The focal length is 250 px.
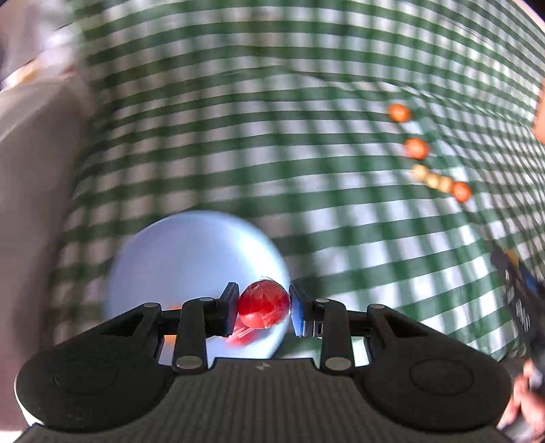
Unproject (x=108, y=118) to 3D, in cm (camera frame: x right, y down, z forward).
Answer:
(-30.7, -21.1, 39.2)

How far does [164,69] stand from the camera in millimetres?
396

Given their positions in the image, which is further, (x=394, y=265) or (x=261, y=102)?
(x=261, y=102)

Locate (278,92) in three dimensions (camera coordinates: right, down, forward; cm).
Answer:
(2.4, -24.8, 42.0)

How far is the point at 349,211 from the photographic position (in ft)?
1.070

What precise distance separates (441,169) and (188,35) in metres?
0.525

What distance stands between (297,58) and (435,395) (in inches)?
21.04

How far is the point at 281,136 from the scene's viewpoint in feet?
1.235

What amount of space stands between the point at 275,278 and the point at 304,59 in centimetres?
42.6

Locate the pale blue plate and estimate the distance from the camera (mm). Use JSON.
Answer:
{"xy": [191, 259], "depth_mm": 283}

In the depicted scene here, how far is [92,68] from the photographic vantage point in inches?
12.66

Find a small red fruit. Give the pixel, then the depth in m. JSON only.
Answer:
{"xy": [264, 304], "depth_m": 0.129}

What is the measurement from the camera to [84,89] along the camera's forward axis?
0.295 metres

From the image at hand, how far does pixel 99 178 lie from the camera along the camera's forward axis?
0.335 metres

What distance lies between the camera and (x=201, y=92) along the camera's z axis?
0.422 m

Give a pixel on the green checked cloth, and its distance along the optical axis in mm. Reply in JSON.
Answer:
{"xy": [307, 136], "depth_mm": 381}

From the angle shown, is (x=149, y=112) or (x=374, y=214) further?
(x=149, y=112)

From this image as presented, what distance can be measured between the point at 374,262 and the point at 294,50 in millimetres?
418

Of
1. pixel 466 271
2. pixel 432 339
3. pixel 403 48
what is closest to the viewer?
pixel 432 339

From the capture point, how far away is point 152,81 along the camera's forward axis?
406 millimetres
